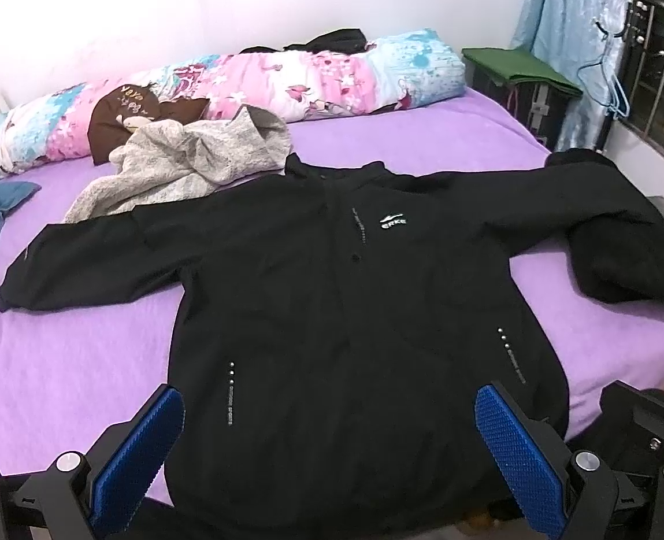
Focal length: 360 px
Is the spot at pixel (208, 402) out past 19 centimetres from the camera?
Yep.
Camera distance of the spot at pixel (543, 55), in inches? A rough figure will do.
46 inches.
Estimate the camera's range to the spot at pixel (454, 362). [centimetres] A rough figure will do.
46 centimetres.
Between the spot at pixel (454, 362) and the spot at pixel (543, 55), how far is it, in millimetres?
1520 millimetres.
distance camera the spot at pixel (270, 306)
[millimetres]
542 millimetres.
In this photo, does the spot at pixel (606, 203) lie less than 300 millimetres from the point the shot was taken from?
Nope.
